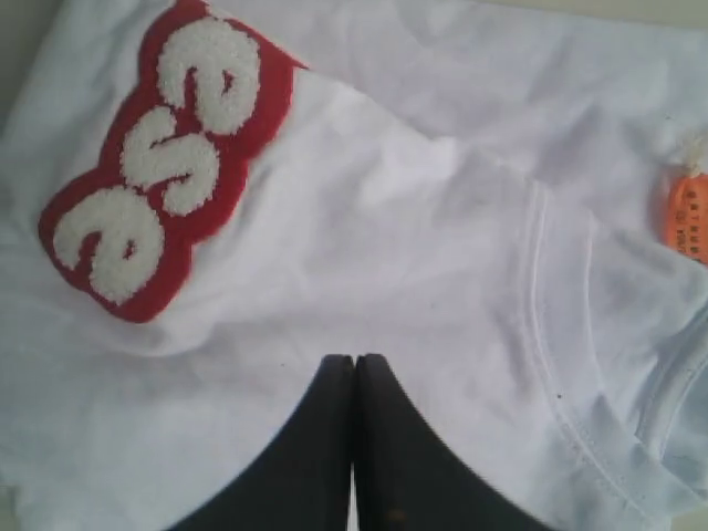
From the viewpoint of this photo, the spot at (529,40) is 22 centimeters away.
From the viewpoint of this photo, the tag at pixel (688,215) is 22 centimeters away.
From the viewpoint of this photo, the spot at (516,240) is 23 centimeters away.
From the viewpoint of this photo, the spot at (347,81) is 24 centimeters away.
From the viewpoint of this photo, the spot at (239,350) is 24 centimeters away.
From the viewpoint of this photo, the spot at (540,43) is 22 centimeters away.
